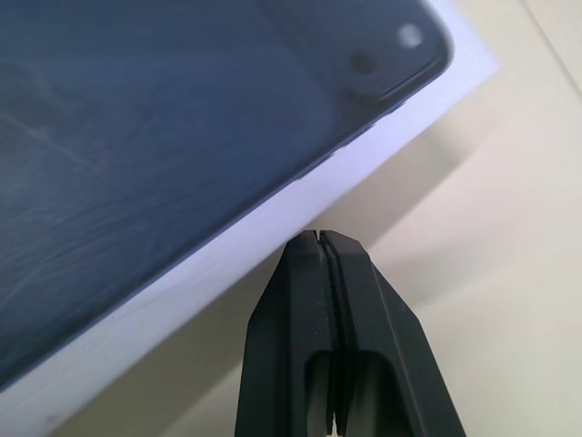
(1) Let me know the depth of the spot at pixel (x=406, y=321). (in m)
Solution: 0.066 m
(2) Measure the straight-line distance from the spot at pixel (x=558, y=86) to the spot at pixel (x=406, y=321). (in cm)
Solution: 17.5 cm
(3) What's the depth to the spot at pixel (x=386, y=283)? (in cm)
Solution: 7.3 cm
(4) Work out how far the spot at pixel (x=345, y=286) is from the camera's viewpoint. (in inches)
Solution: 2.7 in
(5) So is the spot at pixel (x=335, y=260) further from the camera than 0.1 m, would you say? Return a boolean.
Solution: False
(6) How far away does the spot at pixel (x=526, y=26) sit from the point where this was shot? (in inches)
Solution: 7.1 in
